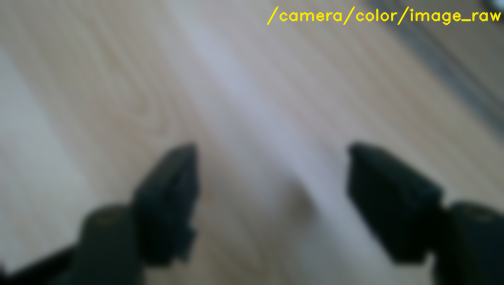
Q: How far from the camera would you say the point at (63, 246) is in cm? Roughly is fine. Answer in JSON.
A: {"estimate_cm": 10}
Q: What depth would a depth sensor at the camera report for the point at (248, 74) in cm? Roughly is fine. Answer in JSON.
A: {"estimate_cm": 14}
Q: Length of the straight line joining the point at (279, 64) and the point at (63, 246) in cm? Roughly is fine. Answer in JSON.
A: {"estimate_cm": 13}
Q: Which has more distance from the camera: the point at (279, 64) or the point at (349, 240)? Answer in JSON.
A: {"estimate": "point at (279, 64)"}
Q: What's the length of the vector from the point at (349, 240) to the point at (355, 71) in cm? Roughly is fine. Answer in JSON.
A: {"estimate_cm": 9}
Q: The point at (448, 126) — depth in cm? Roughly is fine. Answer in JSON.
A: {"estimate_cm": 15}
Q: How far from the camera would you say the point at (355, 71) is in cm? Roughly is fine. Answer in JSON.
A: {"estimate_cm": 15}
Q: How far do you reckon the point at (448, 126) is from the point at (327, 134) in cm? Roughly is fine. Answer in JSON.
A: {"estimate_cm": 8}
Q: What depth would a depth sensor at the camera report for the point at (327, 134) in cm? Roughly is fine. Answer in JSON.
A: {"estimate_cm": 13}
